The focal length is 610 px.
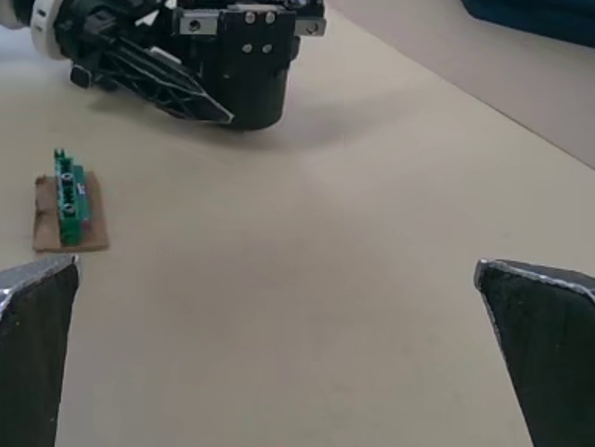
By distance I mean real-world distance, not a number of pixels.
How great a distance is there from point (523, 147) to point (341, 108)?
119 mm

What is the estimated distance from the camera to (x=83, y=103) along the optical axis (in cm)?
32.5

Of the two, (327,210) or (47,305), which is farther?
(327,210)

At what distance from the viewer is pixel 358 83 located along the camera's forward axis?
0.415m

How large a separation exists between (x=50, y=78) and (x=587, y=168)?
33.2 centimetres

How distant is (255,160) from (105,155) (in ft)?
0.255

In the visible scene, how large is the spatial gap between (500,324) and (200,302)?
158mm

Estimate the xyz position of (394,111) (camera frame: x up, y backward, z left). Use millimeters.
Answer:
(72, -398, -62)

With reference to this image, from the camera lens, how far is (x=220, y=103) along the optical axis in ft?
1.037

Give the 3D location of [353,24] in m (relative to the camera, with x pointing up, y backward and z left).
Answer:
(0.160, -0.492, -0.045)

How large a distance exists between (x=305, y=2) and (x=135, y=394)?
0.647 feet

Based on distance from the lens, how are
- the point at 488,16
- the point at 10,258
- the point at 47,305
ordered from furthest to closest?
1. the point at 488,16
2. the point at 10,258
3. the point at 47,305

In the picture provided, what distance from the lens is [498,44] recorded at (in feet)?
1.728

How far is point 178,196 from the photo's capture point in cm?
28.7

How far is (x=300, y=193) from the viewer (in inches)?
12.27

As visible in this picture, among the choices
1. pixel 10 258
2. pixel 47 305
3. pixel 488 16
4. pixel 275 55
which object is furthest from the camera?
pixel 488 16

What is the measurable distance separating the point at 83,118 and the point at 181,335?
14.9 centimetres

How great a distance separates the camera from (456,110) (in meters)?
0.419

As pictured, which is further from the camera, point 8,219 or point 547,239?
point 547,239

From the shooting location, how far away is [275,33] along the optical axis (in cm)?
29.7

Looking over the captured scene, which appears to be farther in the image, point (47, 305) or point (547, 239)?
point (547, 239)

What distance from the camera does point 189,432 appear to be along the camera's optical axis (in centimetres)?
20.2

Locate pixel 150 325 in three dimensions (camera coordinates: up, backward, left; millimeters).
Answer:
(-39, -229, 55)
